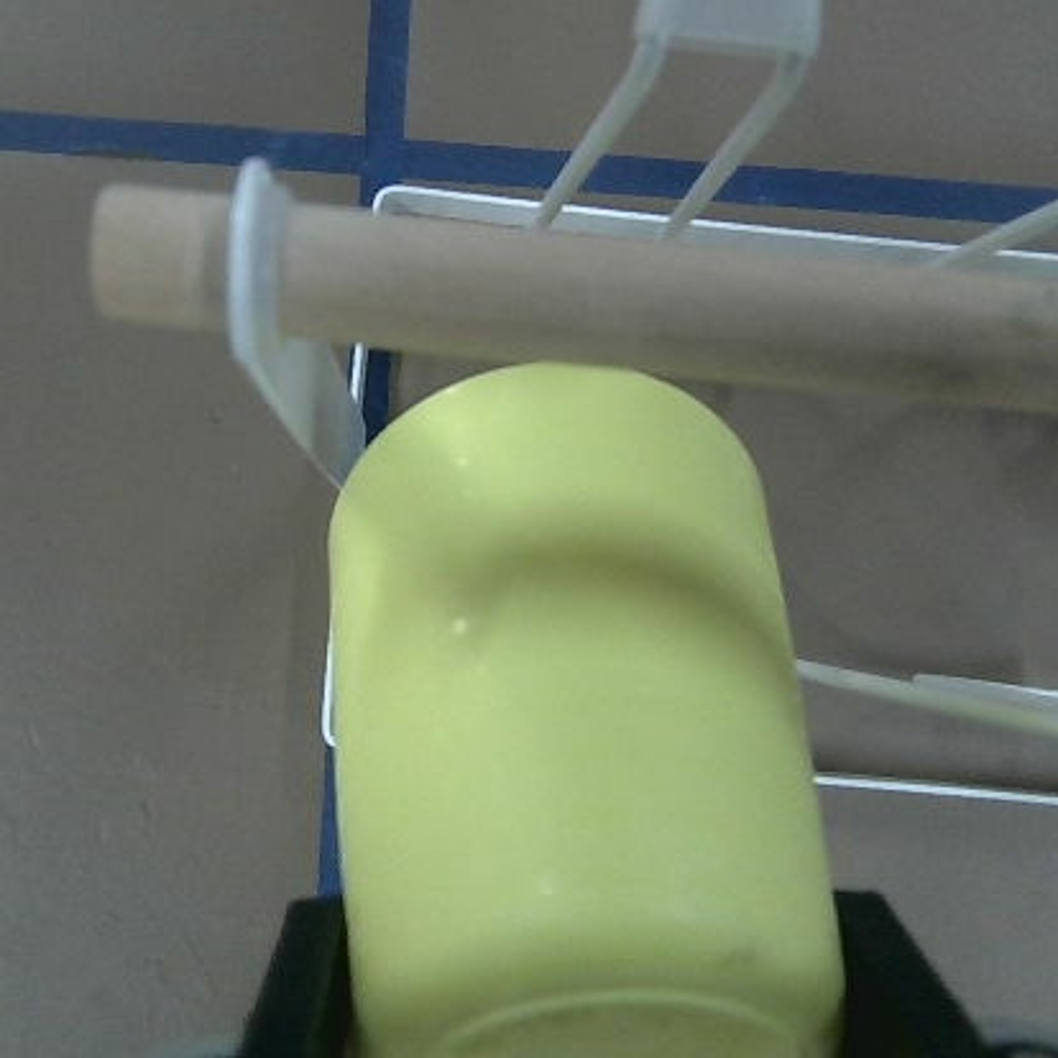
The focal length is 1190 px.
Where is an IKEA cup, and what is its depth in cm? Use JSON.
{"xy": [589, 890], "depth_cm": 12.4}
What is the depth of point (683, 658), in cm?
14.0
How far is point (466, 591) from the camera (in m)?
0.145
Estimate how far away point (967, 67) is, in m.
0.297
